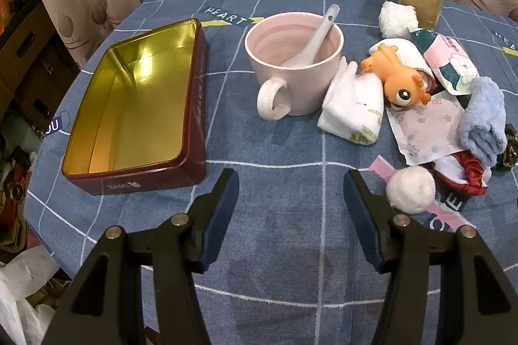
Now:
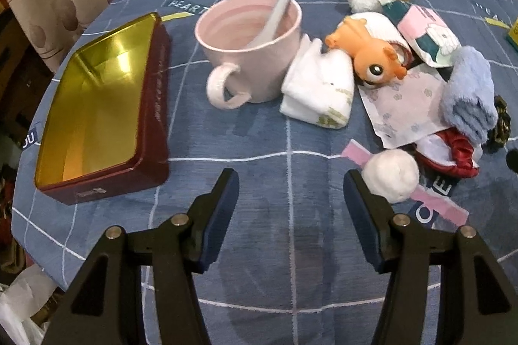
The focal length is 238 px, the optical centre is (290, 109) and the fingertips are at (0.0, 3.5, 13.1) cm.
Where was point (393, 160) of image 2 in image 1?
[414, 176]
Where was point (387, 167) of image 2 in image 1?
[409, 182]
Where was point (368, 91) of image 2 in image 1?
[394, 113]
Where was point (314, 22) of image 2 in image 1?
[347, 43]
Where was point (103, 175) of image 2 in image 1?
[141, 170]
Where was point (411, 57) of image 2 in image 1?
[434, 84]
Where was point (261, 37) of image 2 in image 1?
[303, 55]
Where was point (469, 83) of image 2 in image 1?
[484, 112]
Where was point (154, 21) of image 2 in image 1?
[195, 27]
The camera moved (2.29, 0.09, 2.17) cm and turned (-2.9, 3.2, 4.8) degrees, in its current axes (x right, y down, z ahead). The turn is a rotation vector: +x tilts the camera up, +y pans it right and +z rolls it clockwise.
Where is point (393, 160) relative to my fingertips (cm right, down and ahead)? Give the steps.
Match in image 1: (414, 176)
Lens distortion: too large to triangulate
Estimated depth ~ 16.1 cm
Right of the camera ~ 7.6 cm
Down from the camera ~ 3.8 cm
Offset = (right, down, depth) - fingertips = (7.6, 3.8, 16.1) - (0.0, 3.5, 13.1) = (7.6, 0.3, 3.0) cm
Between the fingers? no
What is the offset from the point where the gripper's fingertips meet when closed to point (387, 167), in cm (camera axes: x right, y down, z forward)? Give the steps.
Match in image 1: (409, 182)
Lens distortion: too large to triangulate
Estimated depth ~ 15.8 cm
Right of the camera ~ 7.0 cm
Down from the camera ~ 4.2 cm
Offset = (right, down, depth) - fingertips = (7.0, 4.2, 15.8) - (0.0, 3.5, 13.1) = (7.0, 0.7, 2.7) cm
Between the fingers? no
